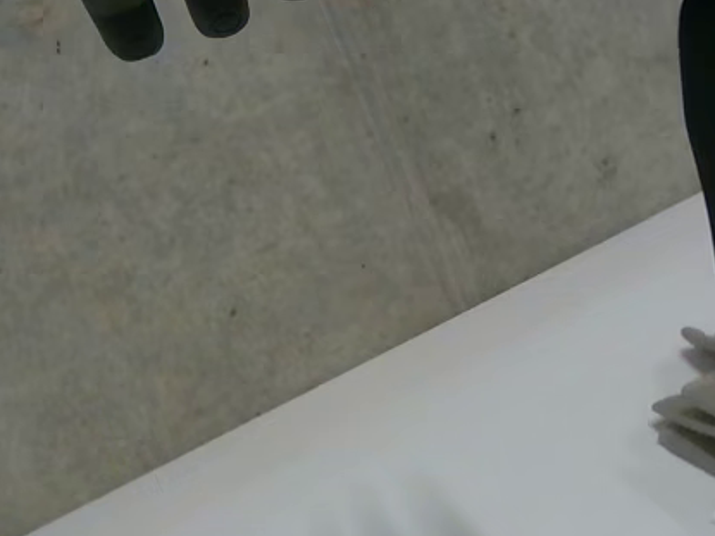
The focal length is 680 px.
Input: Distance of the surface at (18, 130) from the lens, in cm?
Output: Approx. 60.8 centimeters.
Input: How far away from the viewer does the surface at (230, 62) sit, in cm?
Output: Approx. 63.6 centimeters.
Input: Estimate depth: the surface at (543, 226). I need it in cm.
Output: Approx. 70.4 centimeters.
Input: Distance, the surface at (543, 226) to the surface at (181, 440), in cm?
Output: Approx. 41.5 centimeters.
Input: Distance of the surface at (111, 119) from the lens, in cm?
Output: Approx. 62.1 centimeters.
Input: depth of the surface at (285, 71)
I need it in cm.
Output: Approx. 64.5 centimeters.
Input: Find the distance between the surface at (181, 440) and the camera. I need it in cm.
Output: Approx. 64.8 centimeters.
